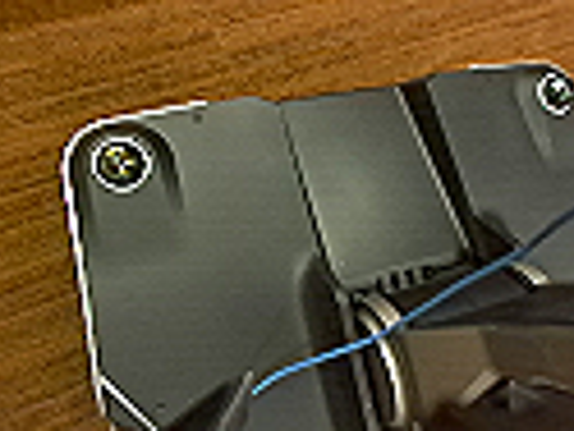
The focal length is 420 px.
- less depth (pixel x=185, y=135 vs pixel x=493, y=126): pixel x=185, y=135
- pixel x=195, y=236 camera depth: 425 mm
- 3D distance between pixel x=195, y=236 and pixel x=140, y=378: 140 mm
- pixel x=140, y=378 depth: 388 mm
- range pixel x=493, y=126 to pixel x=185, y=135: 379 mm
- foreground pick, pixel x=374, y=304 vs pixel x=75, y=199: pixel x=374, y=304
